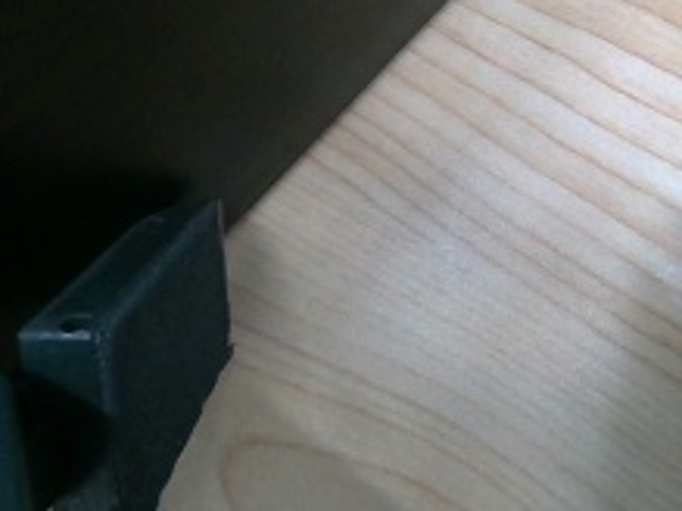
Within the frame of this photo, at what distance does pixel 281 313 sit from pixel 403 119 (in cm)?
4.2

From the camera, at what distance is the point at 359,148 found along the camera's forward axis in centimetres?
12.1

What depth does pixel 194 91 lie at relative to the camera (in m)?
0.085

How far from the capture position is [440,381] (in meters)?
0.102

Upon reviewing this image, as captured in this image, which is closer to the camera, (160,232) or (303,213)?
(160,232)

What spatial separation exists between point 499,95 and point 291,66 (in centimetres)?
4.4

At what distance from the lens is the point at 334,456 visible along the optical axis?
0.325 feet

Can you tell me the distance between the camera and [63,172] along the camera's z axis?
0.075m

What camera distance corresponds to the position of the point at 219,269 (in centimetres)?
8.3

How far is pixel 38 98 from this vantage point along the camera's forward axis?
66mm

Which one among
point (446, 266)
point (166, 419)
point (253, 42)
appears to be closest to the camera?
point (166, 419)

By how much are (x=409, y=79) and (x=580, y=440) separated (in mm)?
71

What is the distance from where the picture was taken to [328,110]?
117 millimetres

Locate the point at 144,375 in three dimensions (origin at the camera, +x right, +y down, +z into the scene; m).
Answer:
(-0.018, 0.011, 0.064)

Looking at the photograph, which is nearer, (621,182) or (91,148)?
(91,148)

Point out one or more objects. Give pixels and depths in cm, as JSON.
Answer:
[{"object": "tray wall", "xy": [126, 42], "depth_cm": 7.1}]

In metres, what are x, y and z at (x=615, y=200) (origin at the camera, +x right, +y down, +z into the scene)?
(0.047, -0.009, 0.112)
